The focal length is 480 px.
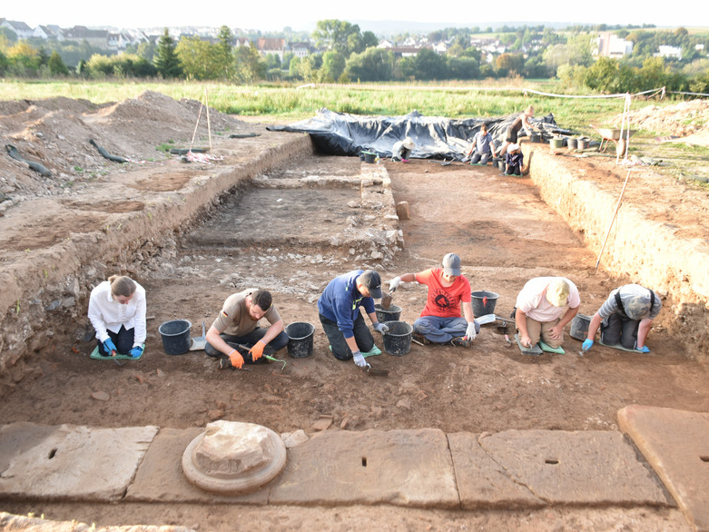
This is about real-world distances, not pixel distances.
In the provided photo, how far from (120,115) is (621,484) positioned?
13102 mm

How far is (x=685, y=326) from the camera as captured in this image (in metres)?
4.91

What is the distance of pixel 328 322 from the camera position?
4.56 m

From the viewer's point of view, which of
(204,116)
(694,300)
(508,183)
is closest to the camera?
(694,300)

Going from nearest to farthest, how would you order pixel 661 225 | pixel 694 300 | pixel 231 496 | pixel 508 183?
pixel 231 496, pixel 694 300, pixel 661 225, pixel 508 183

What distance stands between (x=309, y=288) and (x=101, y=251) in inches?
97.5

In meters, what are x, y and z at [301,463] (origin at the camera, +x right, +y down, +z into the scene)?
(-0.35, 1.33, 3.23)

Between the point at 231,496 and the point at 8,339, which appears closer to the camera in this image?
the point at 231,496

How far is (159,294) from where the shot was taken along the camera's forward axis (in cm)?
593

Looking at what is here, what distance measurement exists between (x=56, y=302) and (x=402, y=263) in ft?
15.1

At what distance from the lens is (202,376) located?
4.25m

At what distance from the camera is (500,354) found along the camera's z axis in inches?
188

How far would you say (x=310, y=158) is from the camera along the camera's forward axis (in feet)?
50.8

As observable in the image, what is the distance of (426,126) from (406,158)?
214 centimetres

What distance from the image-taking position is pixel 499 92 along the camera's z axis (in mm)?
25435

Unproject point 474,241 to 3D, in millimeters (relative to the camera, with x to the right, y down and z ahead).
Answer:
(2125, -443, 8474)

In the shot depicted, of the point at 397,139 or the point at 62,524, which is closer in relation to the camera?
the point at 62,524

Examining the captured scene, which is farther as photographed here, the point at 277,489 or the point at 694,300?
the point at 694,300

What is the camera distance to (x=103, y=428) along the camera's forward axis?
351 cm

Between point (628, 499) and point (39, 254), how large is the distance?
17.8 ft

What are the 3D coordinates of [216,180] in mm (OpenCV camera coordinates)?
(-2560, -1595, 8947)

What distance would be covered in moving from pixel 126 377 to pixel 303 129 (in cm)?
1271

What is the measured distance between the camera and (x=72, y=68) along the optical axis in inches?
1913
